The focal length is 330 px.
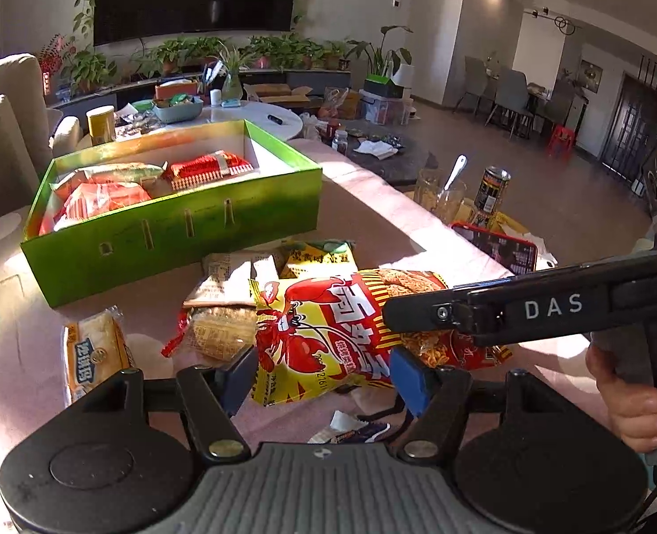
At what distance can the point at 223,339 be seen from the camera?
0.202 m

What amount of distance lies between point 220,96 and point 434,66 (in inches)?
146.21

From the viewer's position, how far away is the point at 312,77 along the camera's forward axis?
2.518m

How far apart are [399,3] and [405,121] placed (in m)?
1.475

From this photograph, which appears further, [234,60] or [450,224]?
[234,60]

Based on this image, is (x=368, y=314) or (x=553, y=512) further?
(x=368, y=314)

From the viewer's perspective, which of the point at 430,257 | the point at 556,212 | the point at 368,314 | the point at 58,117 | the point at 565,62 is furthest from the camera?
the point at 565,62

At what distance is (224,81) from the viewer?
3.860 ft

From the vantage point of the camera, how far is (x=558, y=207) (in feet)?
7.224

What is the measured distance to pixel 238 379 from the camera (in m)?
0.109

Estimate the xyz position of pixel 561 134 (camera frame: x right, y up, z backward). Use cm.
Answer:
(320.7, 183.7, -348.7)

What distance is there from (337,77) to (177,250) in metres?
2.921

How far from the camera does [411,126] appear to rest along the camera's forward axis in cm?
293.6

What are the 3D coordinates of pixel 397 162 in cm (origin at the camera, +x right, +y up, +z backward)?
(23.6, 35.5, -107.7)

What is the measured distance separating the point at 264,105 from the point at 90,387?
1.271 m

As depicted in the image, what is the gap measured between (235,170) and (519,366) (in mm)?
349

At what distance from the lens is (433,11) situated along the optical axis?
3160mm

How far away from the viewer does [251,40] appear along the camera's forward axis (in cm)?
218.7

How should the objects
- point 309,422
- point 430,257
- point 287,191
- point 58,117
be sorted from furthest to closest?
point 58,117 → point 430,257 → point 287,191 → point 309,422

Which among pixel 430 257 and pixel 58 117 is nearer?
pixel 430 257

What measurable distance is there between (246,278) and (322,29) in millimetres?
3112

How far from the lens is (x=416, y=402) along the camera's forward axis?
103 millimetres

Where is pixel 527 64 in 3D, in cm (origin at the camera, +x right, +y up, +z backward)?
(324.6, 330.8, -395.9)
